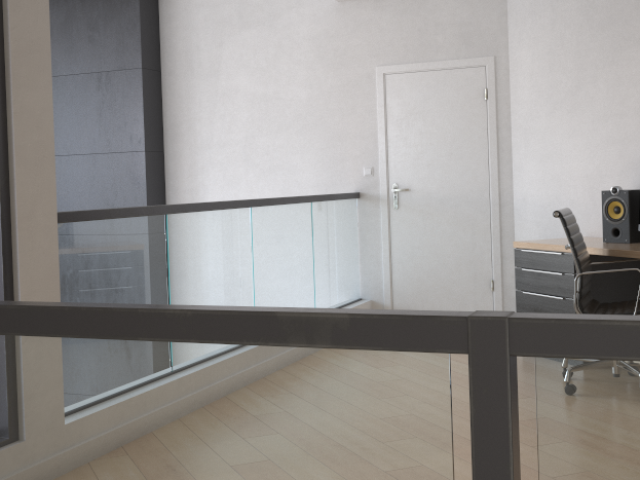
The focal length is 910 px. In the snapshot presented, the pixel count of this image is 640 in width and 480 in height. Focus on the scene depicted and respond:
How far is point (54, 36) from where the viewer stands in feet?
27.1

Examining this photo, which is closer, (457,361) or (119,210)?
(119,210)

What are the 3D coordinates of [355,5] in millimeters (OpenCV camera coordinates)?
(299, -1949, 7503)

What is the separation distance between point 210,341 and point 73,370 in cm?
27

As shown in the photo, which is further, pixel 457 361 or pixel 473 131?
pixel 473 131

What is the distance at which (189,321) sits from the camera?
1.37 m

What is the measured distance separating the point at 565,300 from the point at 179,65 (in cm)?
421

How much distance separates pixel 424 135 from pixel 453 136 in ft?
0.78

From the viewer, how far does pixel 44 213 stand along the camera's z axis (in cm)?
376

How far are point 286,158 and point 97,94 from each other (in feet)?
6.08

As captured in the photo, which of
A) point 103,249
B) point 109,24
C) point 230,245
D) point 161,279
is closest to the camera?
point 103,249

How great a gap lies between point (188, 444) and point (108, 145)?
277 inches

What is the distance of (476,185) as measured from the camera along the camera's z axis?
7.24m

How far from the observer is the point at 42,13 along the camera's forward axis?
3.74m

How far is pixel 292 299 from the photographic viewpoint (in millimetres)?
6347

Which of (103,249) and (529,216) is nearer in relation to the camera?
(103,249)

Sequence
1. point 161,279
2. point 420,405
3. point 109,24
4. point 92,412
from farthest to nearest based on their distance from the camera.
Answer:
point 109,24 → point 161,279 → point 92,412 → point 420,405

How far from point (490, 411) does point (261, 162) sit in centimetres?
682

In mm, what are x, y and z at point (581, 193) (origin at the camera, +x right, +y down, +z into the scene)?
(1827, -325, 6388)

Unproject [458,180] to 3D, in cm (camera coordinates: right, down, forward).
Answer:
(111, -48, 729)

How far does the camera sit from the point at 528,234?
22.9 feet

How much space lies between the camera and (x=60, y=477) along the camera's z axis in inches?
59.2

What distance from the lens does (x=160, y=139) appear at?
823cm
